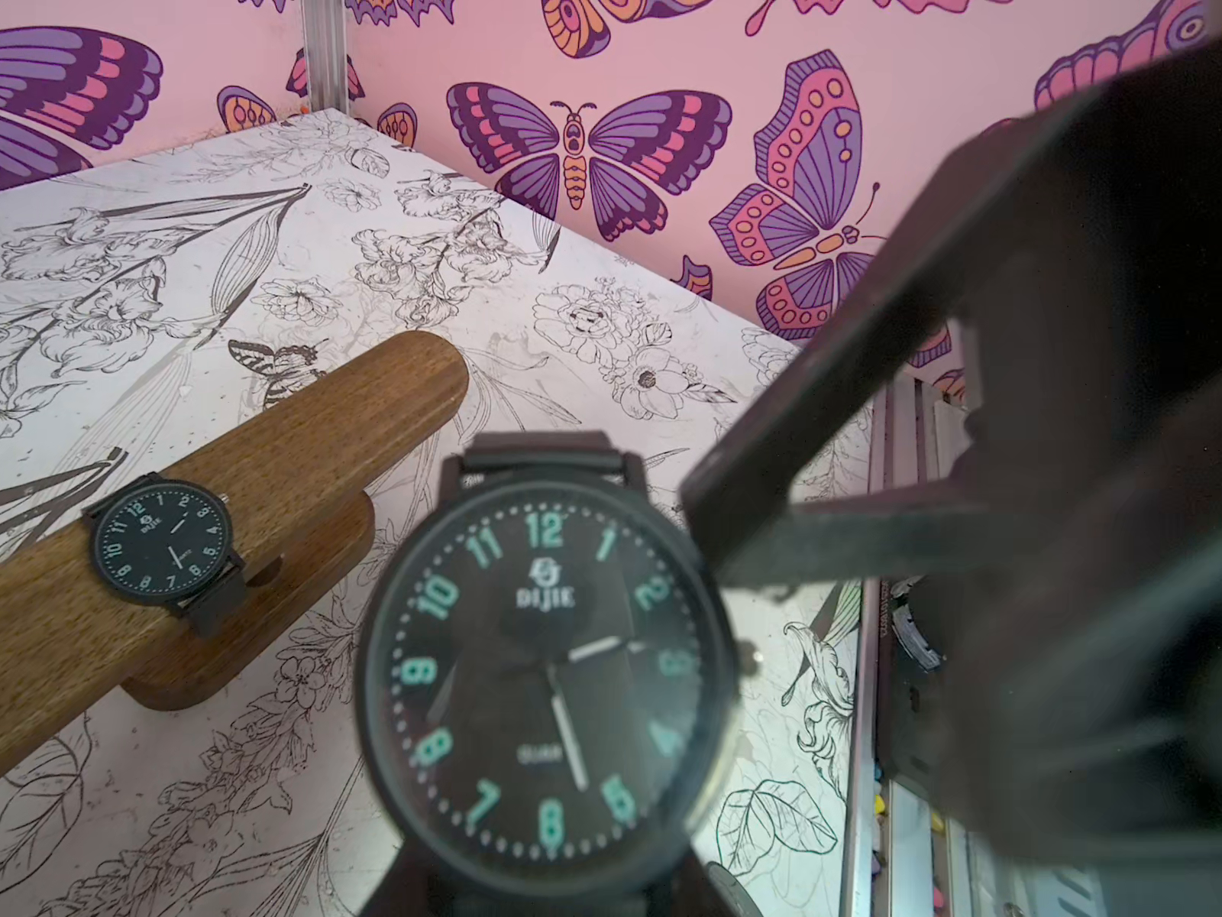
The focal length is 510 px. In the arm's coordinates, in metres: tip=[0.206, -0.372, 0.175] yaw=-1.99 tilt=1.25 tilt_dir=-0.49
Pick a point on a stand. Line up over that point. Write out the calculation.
Stand: at (316, 421)
Going straight down, the gripper lands at: (463, 875)
Gap right in the image ≈ -0.091 m
Gap up in the image ≈ 0.139 m
Image right, in the arm's axes = (cos(yaw), sin(yaw)) = (cos(-1.99), sin(-1.99)) = (-0.407, -0.913)
Image up, in the arm's axes = (-sin(yaw), cos(yaw)) = (0.913, -0.407)
Move = gap right * image right + gap up * image up = -0.091 * (-0.407, -0.913) + 0.139 * (0.913, -0.407) = (0.164, 0.027) m
Goal = tip + move = (0.206, -0.372) + (0.164, 0.027) = (0.370, -0.345) m
Distance to move = sqrt(0.164^2 + 0.027^2) = 0.166 m
Already lined up (within 0.02 m)? 0.166 >= 0.02, so no
